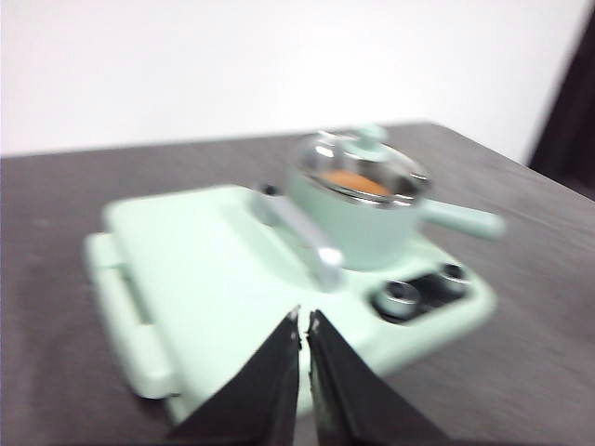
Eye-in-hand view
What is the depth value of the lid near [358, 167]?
About 455 millimetres.

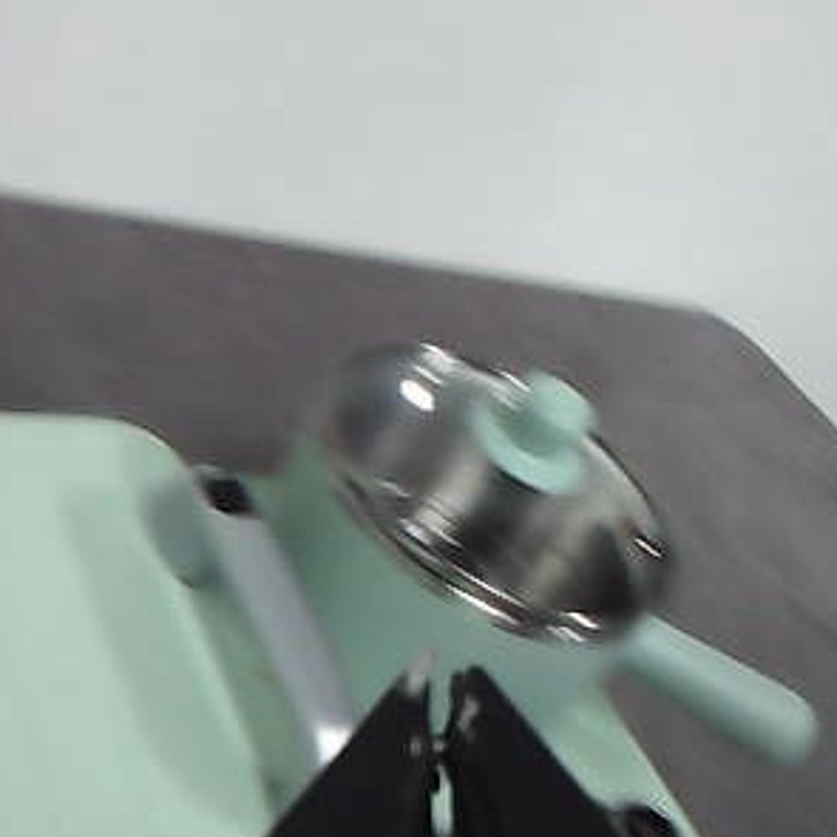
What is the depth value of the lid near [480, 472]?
About 488 millimetres.

